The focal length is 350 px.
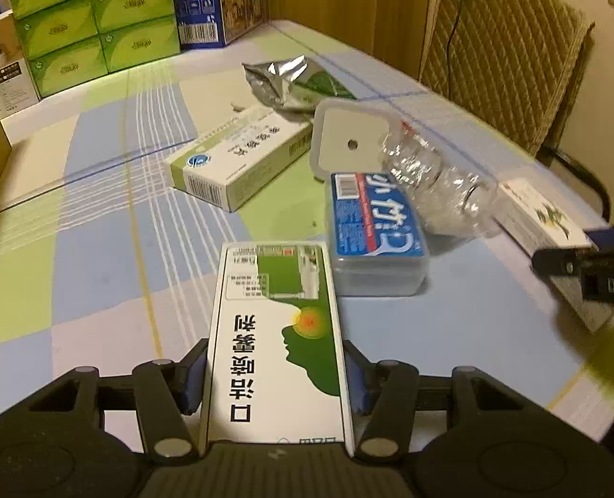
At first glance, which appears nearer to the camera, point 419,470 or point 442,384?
point 419,470

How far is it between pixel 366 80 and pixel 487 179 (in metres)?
0.227

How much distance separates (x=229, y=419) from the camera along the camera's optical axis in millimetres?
107

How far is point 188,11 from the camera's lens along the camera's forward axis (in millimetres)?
476

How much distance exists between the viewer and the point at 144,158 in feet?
0.978

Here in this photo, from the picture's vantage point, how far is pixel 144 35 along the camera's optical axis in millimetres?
461

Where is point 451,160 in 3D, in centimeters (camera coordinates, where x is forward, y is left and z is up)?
(30.5, -13.6, 8.3)

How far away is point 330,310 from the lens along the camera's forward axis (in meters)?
0.146

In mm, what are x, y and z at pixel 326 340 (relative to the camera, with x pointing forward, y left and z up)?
(135, -8, -36)

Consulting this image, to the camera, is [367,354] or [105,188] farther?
[105,188]

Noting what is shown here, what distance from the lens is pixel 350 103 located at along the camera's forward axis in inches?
9.39

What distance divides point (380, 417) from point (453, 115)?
393mm

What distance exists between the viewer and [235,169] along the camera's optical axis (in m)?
0.245

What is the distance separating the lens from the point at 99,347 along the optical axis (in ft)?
0.554

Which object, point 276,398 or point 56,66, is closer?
point 276,398

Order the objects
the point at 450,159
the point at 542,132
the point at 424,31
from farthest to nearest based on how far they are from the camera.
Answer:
the point at 424,31
the point at 542,132
the point at 450,159

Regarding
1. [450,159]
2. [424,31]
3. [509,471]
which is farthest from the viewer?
[424,31]

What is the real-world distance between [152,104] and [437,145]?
0.331 m

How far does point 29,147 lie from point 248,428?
1.453ft

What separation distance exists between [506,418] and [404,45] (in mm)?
1065

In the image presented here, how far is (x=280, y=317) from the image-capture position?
14.3 centimetres

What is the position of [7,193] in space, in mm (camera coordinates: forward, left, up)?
(271, 315, 64)

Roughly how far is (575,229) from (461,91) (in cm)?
72.5
